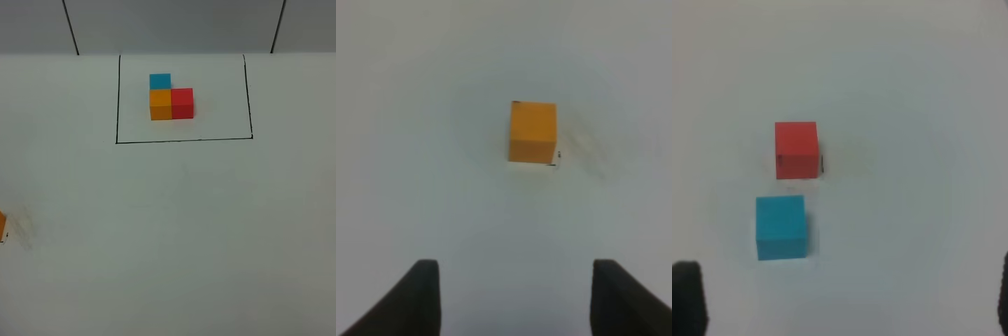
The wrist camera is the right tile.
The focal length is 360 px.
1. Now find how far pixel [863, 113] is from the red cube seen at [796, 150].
14 cm
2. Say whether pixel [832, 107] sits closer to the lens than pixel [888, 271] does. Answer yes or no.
No
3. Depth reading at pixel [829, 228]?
38 cm
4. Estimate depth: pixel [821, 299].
34 cm
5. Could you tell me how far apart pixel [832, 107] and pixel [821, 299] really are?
25 cm
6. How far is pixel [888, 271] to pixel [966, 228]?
11 cm
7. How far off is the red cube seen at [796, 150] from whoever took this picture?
38 cm
